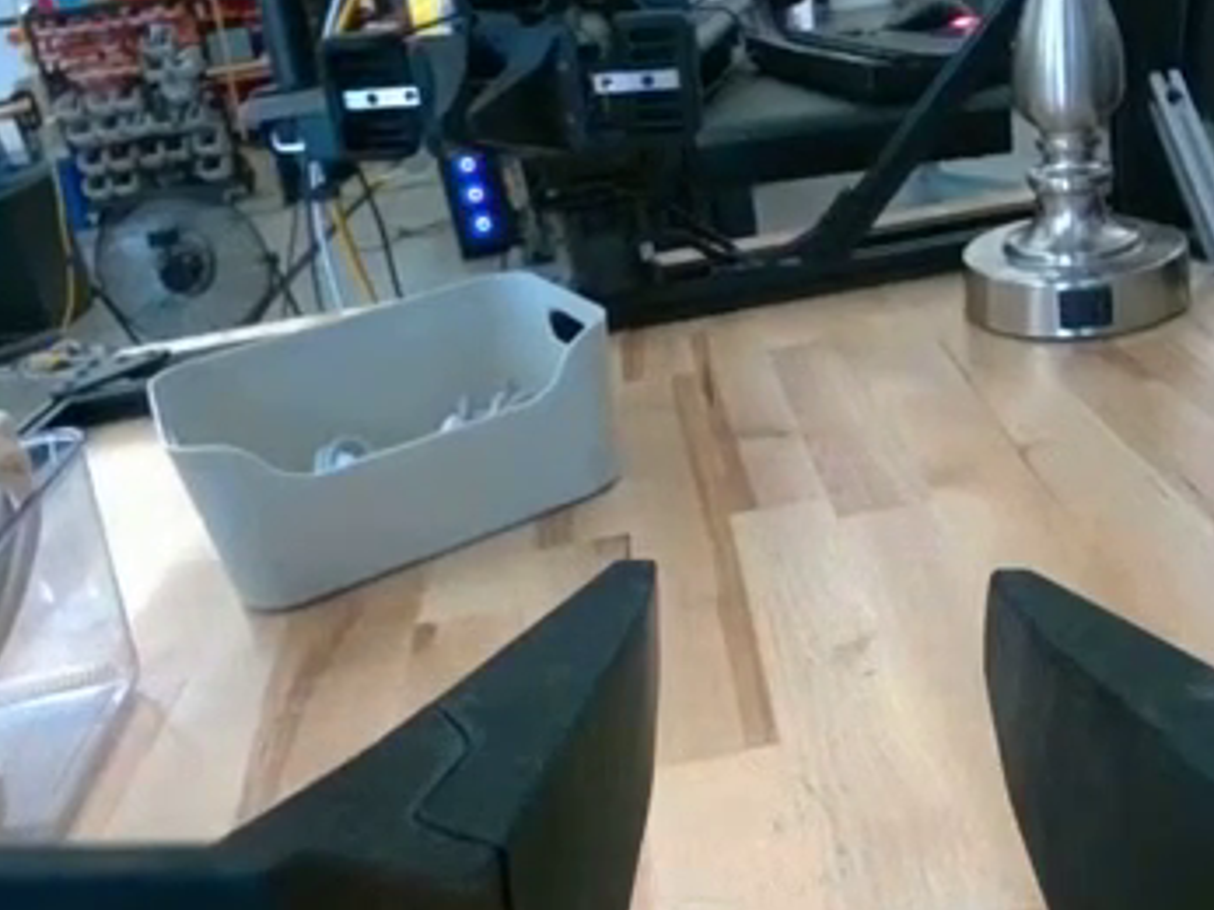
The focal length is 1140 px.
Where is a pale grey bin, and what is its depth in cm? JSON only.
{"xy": [365, 376], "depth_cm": 47.1}
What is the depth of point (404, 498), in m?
0.394
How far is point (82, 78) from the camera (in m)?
3.359
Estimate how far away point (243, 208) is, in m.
3.243
